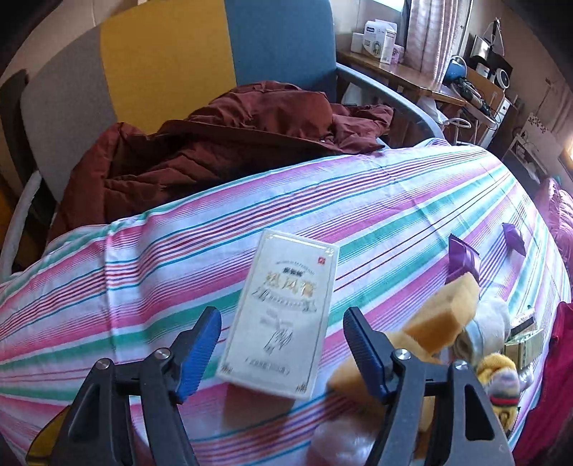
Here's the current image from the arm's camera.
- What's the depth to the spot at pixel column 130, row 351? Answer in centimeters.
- 14.3 centimeters
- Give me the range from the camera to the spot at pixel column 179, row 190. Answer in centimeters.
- 26.9 centimeters
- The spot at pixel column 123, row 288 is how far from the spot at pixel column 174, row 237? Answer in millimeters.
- 74 millimeters
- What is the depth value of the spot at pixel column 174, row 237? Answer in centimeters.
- 19.5 centimeters
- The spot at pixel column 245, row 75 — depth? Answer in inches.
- 19.7 inches
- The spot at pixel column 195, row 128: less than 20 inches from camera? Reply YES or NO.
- YES
